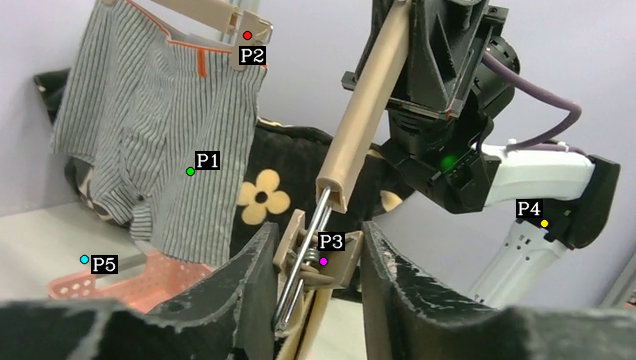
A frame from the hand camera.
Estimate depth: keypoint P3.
14.6 cm
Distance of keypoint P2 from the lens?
40.2 cm
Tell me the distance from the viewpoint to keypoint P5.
66.6 cm
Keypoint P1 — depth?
45.7 cm
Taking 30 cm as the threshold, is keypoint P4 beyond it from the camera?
yes
